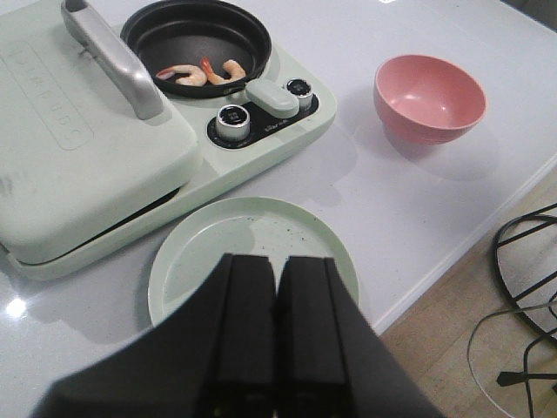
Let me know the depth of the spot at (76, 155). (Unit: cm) about 33.6 cm
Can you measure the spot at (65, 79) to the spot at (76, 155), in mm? about 85 mm
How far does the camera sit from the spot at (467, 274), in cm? about 136.1 cm
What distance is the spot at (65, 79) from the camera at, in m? about 0.376 m
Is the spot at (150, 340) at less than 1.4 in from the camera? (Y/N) N
